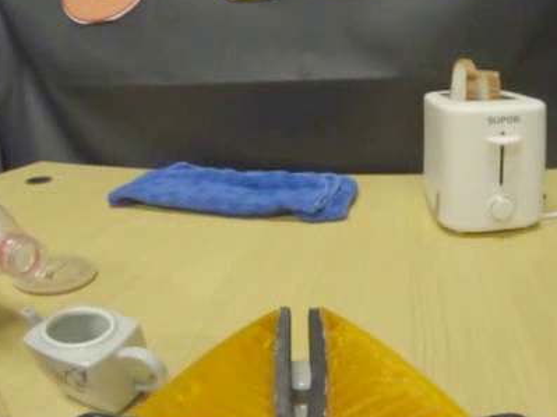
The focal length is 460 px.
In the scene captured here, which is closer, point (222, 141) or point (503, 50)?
point (503, 50)

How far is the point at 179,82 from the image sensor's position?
0.811m

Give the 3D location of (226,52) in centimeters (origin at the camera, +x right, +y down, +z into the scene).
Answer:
(-9.8, -31.8, 76.0)

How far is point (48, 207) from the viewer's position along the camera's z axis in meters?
0.672

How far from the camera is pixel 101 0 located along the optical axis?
2.791 ft

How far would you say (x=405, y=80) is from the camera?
650 millimetres

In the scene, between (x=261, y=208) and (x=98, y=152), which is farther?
(x=98, y=152)

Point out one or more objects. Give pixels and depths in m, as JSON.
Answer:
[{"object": "blue cloth", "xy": [236, 191], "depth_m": 0.651}, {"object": "teapot", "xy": [91, 353], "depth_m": 0.217}, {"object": "toaster", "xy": [483, 158], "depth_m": 0.435}]

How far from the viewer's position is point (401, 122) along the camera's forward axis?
0.685m

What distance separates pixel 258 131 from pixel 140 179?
0.232 meters

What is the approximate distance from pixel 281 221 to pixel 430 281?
240mm

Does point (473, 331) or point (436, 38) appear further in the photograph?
point (436, 38)

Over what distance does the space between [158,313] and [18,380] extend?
145 millimetres

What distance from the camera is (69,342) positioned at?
0.242 m

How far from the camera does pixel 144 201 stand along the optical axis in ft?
2.165

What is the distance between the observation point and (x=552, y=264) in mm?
376

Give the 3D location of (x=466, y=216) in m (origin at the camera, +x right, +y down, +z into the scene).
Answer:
(0.208, 0.017, 0.467)

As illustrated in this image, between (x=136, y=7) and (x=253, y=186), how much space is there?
20.67 inches
